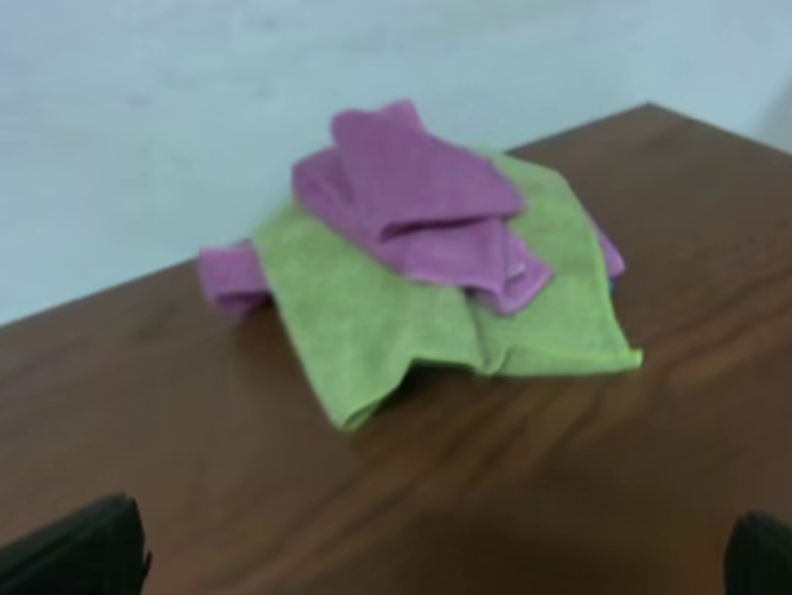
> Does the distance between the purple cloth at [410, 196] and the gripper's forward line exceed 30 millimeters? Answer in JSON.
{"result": false}
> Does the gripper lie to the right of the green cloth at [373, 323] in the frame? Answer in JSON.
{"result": true}
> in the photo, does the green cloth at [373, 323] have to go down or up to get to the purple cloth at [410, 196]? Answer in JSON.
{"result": "up"}
